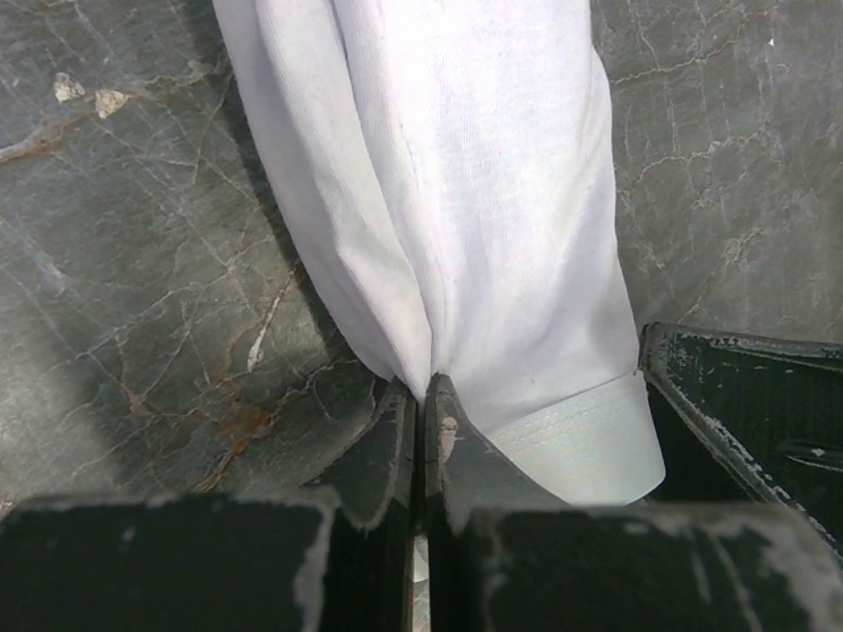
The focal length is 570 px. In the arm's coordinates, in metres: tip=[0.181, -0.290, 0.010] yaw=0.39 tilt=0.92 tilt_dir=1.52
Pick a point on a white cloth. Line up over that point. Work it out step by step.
White cloth: at (426, 102)
Where the gripper would land: (411, 385)
Error right in the image ≈ -0.005 m (measured in the arm's xy plane; from this camera angle, the point appears right of the landing spot)
Error up in the image ≈ 0.069 m
Image right, in the arm's axes = (cos(yaw), sin(yaw)) = (cos(0.39), sin(0.39)) = (0.925, 0.380)
Image up, in the arm's axes = (-sin(yaw), cos(yaw)) = (-0.380, 0.925)
Move = error right · image right + error up · image up = -0.005 · (0.925, 0.380) + 0.069 · (-0.380, 0.925) = (-0.031, 0.062) m
Goal = tip + move = (0.181, -0.290) + (-0.031, 0.062) = (0.150, -0.228) m
Length of the move = √((-0.031)² + 0.062²) = 0.069 m
Already lined up (within 0.02 m)? 0.069 ≥ 0.02, so no
